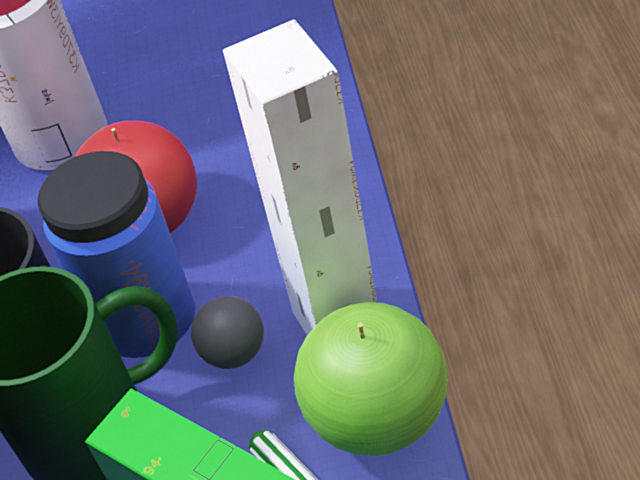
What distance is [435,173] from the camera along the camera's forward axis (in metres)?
1.90

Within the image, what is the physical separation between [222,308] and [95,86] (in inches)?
11.56

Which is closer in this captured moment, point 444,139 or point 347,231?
point 347,231

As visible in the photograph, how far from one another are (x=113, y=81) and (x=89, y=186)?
0.27 m

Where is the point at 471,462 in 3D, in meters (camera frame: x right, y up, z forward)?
(0.207, -0.304, 1.531)

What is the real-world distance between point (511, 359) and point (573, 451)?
172 mm

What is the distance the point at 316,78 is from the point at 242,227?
246 millimetres

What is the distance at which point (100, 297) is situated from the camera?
633mm

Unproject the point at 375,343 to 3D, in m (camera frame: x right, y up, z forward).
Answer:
(0.028, -0.053, 0.571)

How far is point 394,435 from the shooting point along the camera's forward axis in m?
0.57

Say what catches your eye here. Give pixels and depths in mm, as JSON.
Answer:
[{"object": "mug", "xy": [76, 382], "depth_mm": 565}, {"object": "box", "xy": [303, 169], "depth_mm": 544}]

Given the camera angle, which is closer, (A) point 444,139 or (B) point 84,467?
(B) point 84,467

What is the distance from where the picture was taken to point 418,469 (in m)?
0.60

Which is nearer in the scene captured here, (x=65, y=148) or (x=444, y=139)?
(x=65, y=148)

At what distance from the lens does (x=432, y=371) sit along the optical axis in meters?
0.58

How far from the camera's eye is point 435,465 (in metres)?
0.60

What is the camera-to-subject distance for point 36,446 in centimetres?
59.0

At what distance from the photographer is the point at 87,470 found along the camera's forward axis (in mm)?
612
